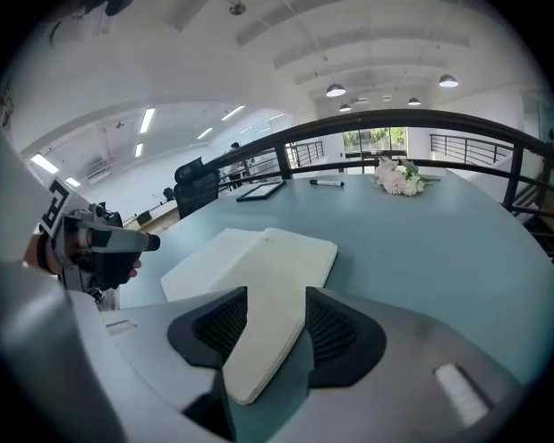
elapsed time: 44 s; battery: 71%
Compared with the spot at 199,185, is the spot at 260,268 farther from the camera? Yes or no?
no
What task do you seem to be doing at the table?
I seem to be handling an open notebook with blank pages using my gripper.
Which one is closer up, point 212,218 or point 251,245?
point 251,245
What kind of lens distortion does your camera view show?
Strong wide-angle fisheye distortion
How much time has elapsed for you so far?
44 seconds have elapsed so far.
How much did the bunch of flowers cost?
I can't tell what the flowers cost from the photo.
